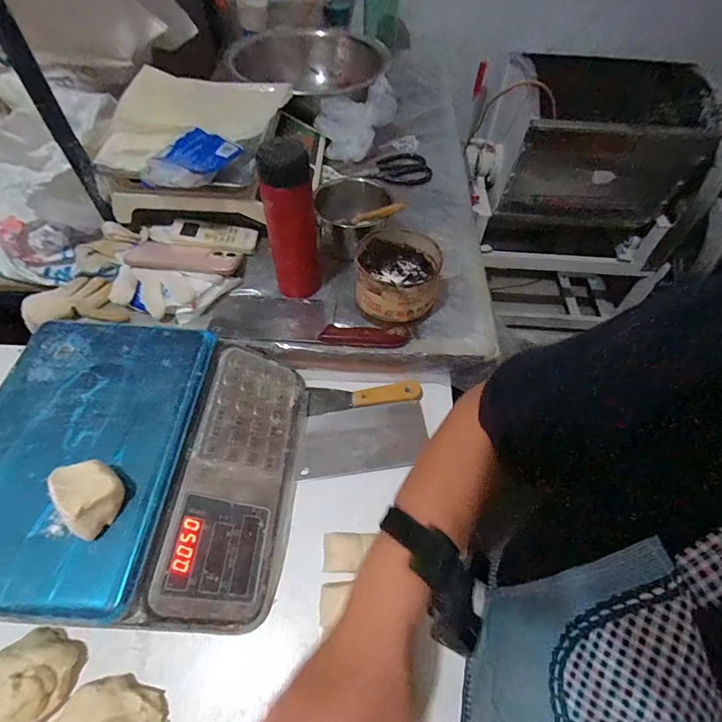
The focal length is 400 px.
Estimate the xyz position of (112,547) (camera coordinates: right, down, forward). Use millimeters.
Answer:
(-239, 179, 386)

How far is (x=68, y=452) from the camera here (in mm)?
431

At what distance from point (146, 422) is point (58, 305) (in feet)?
0.876

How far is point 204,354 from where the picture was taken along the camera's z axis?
0.503m

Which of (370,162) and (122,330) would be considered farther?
(370,162)

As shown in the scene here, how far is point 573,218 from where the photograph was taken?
149.4 centimetres

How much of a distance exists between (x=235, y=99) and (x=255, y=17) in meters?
0.599

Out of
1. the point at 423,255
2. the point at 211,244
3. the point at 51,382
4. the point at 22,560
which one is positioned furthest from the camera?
the point at 211,244

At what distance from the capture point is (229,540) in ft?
1.445

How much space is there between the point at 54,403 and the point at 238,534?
262mm

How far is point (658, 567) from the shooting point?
0.190 meters

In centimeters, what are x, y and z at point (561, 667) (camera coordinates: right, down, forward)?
(10.7, 16.3, 21.4)

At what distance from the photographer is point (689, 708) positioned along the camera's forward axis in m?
0.168

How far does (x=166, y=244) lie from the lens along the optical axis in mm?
667

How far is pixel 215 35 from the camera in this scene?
1.243 m

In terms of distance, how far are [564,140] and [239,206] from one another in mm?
1011

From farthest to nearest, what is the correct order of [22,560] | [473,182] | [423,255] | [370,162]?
[473,182] > [370,162] > [423,255] > [22,560]

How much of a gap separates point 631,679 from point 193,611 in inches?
14.52

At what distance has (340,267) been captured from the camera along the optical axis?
67.1cm

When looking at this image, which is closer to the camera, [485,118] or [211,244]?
[211,244]

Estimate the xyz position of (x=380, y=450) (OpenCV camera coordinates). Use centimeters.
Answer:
(2.7, 12.3, 55.4)

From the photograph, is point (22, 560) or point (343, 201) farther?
point (343, 201)

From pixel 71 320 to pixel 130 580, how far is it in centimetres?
35.6
